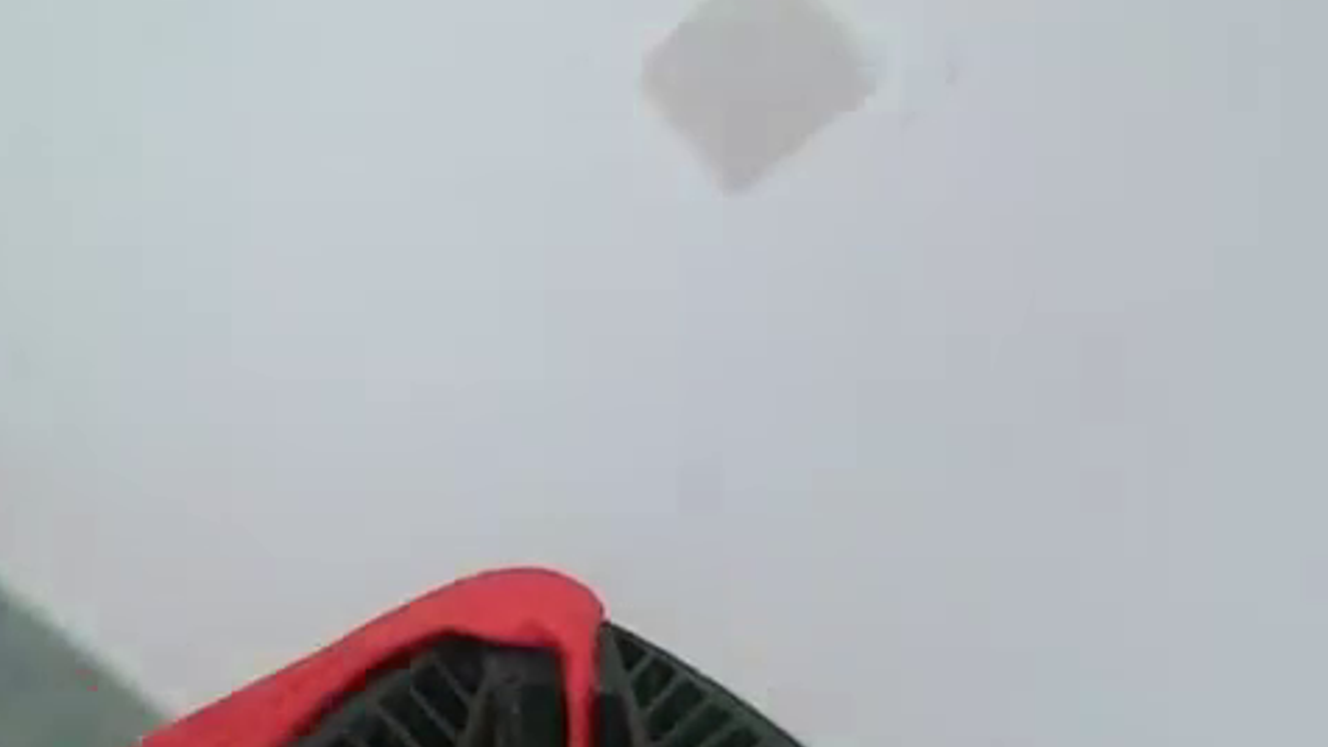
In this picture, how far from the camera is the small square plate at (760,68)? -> 43.0 centimetres
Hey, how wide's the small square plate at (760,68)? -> 6.3 centimetres
